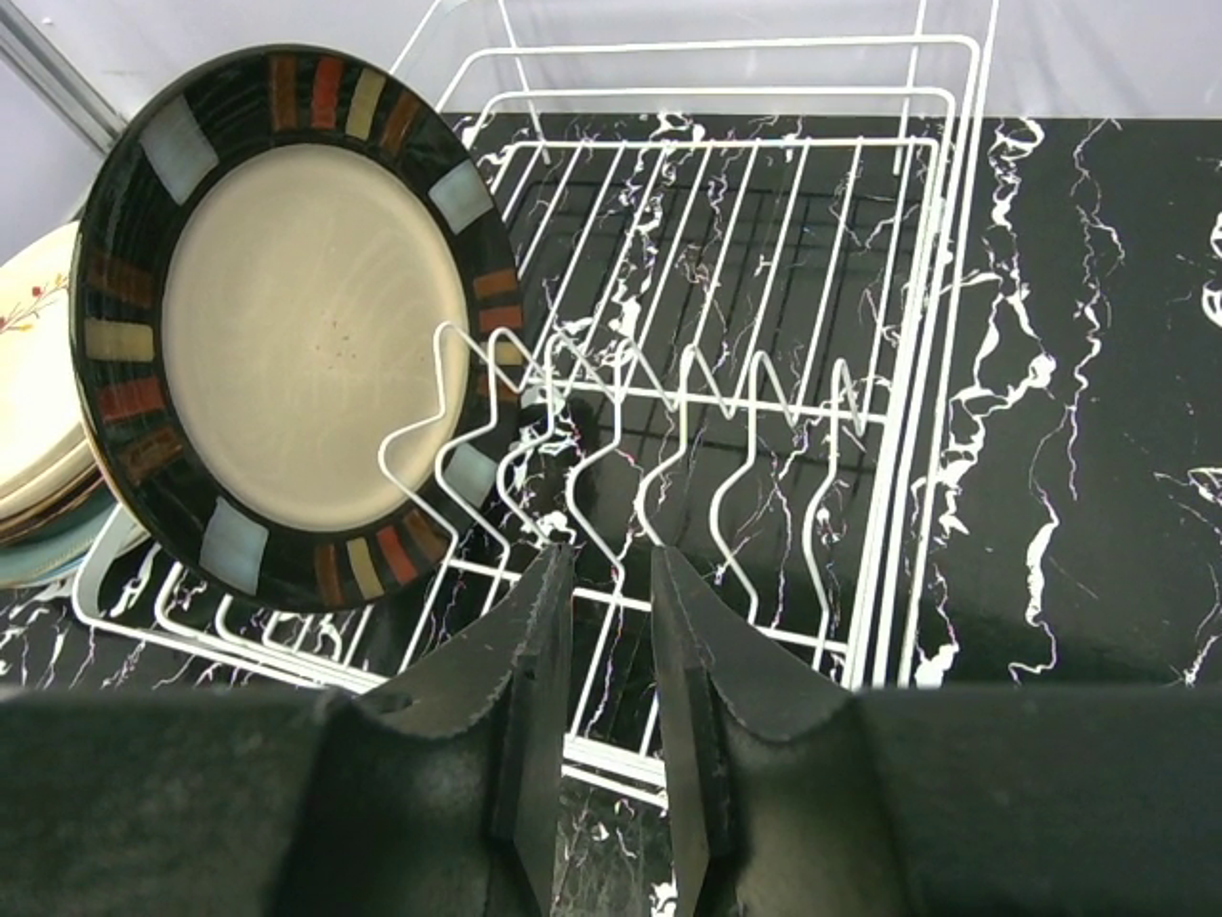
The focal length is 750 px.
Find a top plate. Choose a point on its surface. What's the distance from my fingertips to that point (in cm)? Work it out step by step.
Where the fingertips would meet: at (609, 564), depth: about 14.9 cm
Top plate: at (287, 228), depth: about 28.9 cm
Ahead = object depth - fingertip depth = 28.9 - 14.9 = 14.0 cm
Right of the fingertips: about -12.7 cm
Down from the fingertips: about -11.2 cm
Distance = sqrt(ahead^2 + right^2 + down^2) = sqrt(14.0^2 + (-12.7)^2 + (-11.2)^2) = 22.0 cm
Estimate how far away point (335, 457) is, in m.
0.318
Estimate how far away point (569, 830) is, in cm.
31.5
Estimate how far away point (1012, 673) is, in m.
0.304
